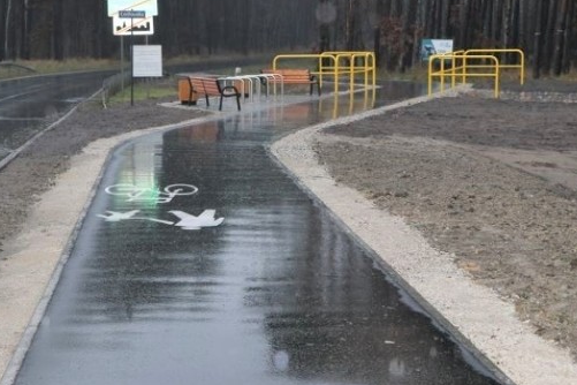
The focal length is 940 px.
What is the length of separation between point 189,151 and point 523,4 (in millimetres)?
49528

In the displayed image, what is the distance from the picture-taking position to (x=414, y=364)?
5.71 m

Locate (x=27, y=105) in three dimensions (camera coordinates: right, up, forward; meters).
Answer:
(-8.63, 2.87, 31.24)

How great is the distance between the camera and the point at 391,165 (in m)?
14.6

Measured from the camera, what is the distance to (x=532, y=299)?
7.12 metres

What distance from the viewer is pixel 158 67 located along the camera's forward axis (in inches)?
1054

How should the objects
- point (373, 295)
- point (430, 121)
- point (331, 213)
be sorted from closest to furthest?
1. point (373, 295)
2. point (331, 213)
3. point (430, 121)

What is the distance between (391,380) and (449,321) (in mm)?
1228

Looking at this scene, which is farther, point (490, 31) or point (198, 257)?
point (490, 31)

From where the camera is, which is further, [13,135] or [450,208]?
[13,135]

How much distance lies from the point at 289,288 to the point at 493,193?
5385mm

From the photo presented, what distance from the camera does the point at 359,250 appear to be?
8.74m

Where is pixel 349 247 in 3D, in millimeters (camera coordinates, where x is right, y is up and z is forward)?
(576, -516, 8881)

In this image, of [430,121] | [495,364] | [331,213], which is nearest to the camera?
[495,364]

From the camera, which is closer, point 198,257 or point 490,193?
point 198,257

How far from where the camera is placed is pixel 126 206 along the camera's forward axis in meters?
10.9

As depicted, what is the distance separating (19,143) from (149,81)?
22170mm

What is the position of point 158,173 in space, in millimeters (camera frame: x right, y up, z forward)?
(-1846, 269, 13390)

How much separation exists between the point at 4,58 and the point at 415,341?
6903 centimetres

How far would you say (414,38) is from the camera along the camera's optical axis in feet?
174

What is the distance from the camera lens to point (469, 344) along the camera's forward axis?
6.05m

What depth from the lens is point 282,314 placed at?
22.2 ft

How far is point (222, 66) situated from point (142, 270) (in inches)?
2667
